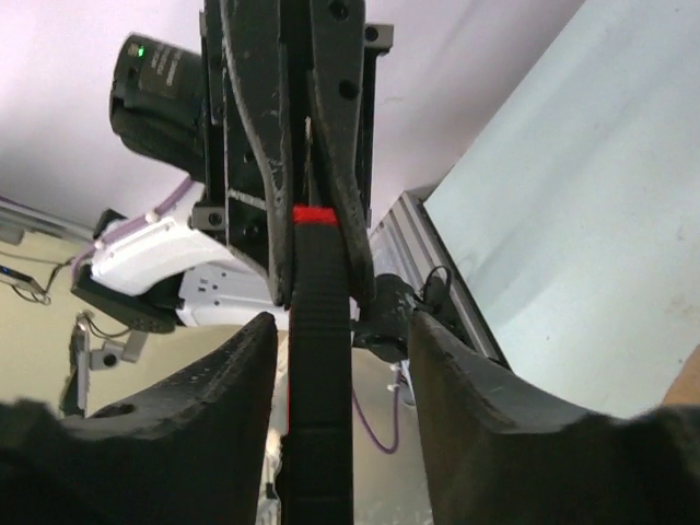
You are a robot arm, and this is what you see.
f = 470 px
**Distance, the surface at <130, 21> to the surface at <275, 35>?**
I get 21.0 inches.

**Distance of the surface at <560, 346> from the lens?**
Around 18.5 inches.

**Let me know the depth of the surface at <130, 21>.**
22.9 inches, roughly.

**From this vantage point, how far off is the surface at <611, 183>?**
Maybe 19.0 inches.

